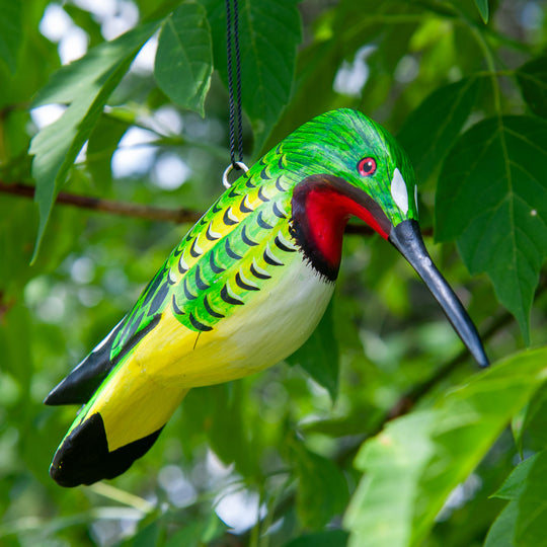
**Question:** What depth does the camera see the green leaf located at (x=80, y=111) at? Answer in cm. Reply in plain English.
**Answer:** The depth of the green leaf located at (x=80, y=111) is 36.5 cm.

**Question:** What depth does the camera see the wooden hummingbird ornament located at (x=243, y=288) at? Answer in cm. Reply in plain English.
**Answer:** The depth of the wooden hummingbird ornament located at (x=243, y=288) is 30.7 cm.

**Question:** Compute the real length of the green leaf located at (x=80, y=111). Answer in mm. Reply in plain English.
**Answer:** Measured end to end, the green leaf located at (x=80, y=111) is approximately 94 mm.

